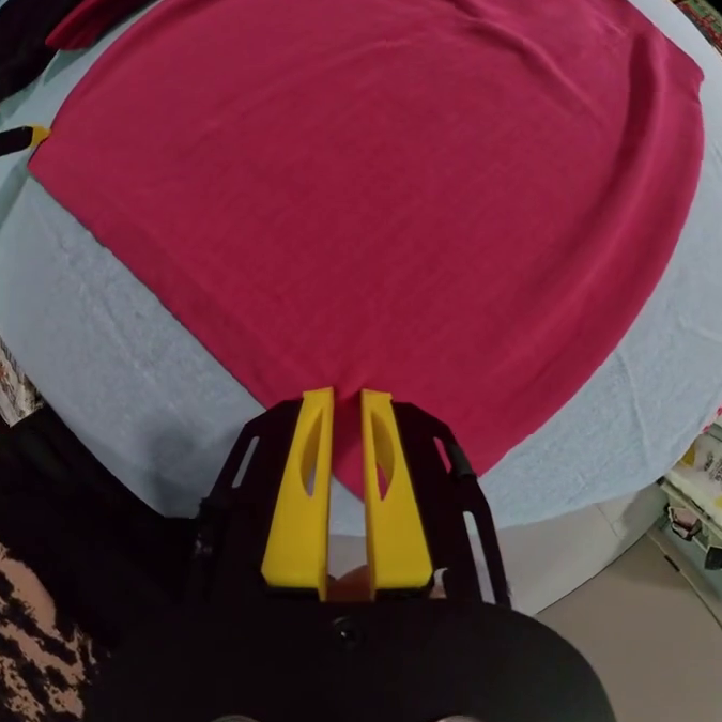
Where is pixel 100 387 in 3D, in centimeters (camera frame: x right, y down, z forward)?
(-19.6, 1.2, 17.0)

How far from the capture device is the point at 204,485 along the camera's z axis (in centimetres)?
17.0

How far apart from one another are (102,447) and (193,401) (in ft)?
0.35

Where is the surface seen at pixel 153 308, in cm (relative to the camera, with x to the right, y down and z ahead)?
(-13.5, -4.0, 16.7)

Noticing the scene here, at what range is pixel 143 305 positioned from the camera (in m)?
0.17

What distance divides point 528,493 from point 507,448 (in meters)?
0.04

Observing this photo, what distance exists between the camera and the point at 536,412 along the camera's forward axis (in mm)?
158

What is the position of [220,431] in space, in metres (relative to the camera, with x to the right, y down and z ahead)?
(-0.087, 0.042, 0.168)

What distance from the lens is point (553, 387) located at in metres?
0.15

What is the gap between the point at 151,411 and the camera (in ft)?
0.55

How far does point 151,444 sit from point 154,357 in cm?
6.1

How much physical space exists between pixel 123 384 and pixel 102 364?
0.03 meters

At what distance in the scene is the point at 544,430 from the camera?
164 mm

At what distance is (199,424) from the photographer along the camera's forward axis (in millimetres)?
168

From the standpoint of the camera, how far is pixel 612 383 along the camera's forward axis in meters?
0.16

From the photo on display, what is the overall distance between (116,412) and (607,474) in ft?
1.20

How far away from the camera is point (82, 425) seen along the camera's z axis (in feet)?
0.56
